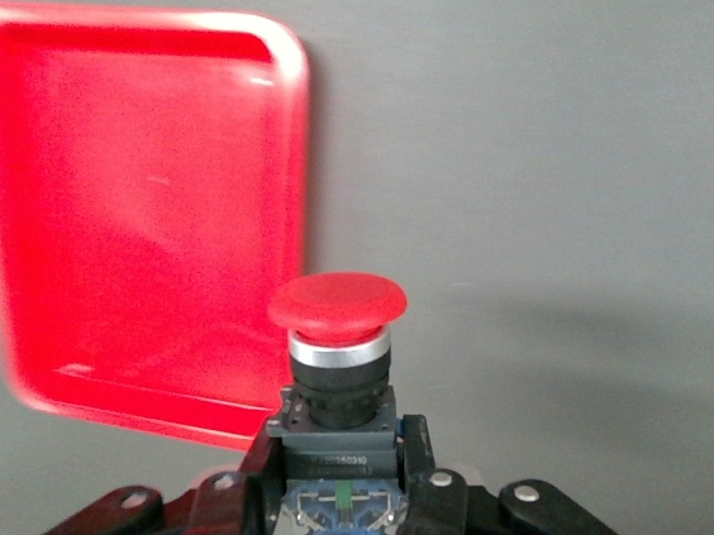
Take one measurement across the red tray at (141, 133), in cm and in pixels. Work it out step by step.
Physical size ~ 33.3 cm
Edge pixels: (123, 425), (140, 8)
Size in the image = sqrt((140 - 123)**2 + (425 - 8)**2) = 417 px
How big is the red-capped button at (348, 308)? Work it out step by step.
Physical size ~ 3.7 cm
Edge pixels: (269, 308), (405, 308)
Size in the image = 405 - 269 = 136 px
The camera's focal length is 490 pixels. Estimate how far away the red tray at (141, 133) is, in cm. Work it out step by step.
Depth = focal length * physical size / size in the image = 490 * 33.3 / 417 = 39.1 cm
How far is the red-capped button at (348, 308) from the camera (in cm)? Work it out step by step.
Depth = focal length * physical size / size in the image = 490 * 3.7 / 136 = 13.3 cm
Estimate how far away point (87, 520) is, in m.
0.102
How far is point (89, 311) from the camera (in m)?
0.436
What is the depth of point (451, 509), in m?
0.105
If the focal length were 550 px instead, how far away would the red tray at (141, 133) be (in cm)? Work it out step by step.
Depth = focal length * physical size / size in the image = 550 * 33.3 / 417 = 43.9 cm
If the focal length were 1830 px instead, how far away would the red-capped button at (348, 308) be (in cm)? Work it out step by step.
Depth = focal length * physical size / size in the image = 1830 * 3.7 / 136 = 49.8 cm
